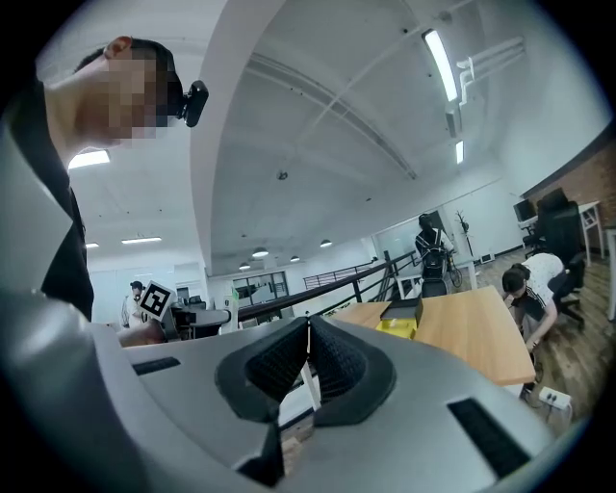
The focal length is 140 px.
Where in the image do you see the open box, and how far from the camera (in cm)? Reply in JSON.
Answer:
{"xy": [402, 318], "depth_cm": 65.5}

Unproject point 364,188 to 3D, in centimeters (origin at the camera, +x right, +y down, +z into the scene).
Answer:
(194.4, -201.0, 469.8)

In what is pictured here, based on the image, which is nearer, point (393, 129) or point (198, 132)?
point (198, 132)

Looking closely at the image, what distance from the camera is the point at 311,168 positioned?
3235mm

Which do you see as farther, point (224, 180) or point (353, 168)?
point (353, 168)

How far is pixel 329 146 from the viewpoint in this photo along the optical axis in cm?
267.1

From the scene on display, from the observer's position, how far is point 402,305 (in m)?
0.778

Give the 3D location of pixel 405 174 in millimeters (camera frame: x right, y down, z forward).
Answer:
(3392, -2484, 4235)

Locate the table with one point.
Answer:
[472,332]

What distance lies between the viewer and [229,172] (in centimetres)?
264.2

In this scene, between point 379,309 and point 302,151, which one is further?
point 302,151

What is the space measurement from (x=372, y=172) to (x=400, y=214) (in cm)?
233.6

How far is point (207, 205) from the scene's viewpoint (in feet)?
5.023

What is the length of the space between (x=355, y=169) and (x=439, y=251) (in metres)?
3.033

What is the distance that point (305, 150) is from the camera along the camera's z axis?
8.707 ft

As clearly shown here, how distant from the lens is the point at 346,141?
2588 mm

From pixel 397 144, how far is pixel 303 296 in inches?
152.45

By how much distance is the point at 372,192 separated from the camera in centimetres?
508.3

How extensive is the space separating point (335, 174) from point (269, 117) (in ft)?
7.476
